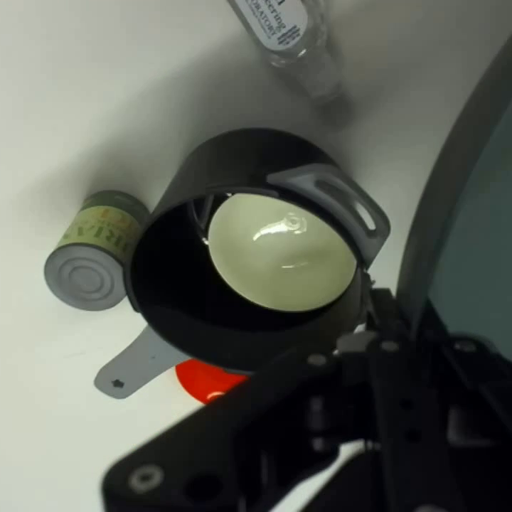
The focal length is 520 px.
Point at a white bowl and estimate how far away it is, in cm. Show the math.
Pixel: (283, 249)
Edges: (210, 222), (345, 289)
Span in the image = sqrt((345 - 210)**2 + (289 - 222)**2) = 151 px
Physical span ~ 8.4 cm
Depth = focal length * physical span / span in the image = 520 * 8.4 / 151 = 28.9 cm
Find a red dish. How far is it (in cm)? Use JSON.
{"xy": [204, 380], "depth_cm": 38.2}
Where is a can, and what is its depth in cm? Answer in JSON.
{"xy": [87, 277], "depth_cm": 27.1}
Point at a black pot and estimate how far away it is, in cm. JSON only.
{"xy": [247, 156], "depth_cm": 24.5}
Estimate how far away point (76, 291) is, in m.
0.275
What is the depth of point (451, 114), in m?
0.292
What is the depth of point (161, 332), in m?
0.267
